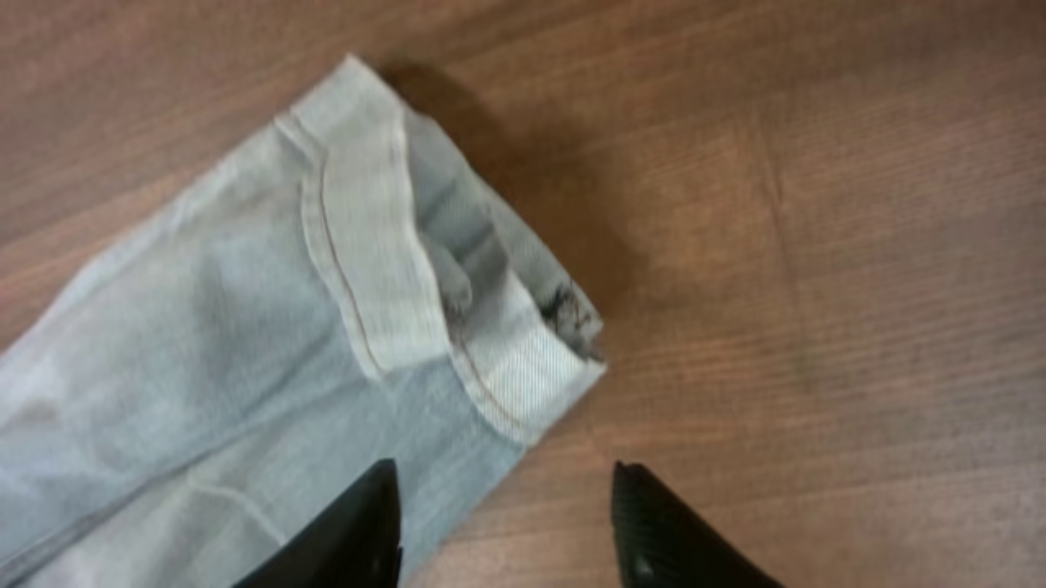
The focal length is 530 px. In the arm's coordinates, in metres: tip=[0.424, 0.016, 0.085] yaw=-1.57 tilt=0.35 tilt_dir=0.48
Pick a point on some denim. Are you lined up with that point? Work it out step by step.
Denim: pixel (321, 327)
Going straight down, the gripper lands at: (554, 386)
Gap right in the image ≈ -0.074 m
Gap up in the image ≈ 0.015 m
Image right, in the arm's axes = (cos(yaw), sin(yaw)) = (cos(-1.57), sin(-1.57)) = (0.001, -1.000)
Image up, in the arm's axes = (-sin(yaw), cos(yaw)) = (1.000, 0.001)
Move = gap right × image right + gap up × image up = -0.074 × (0.001, -1.000) + 0.015 × (1.000, 0.001) = (0.015, 0.074) m
Goal = tip + move = (0.424, 0.016) + (0.015, 0.074) = (0.439, 0.090) m
Length of the move = √(0.015² + 0.074²) = 0.076 m
Lined up (within 0.02 m)? 0.076 ≥ 0.02, so no
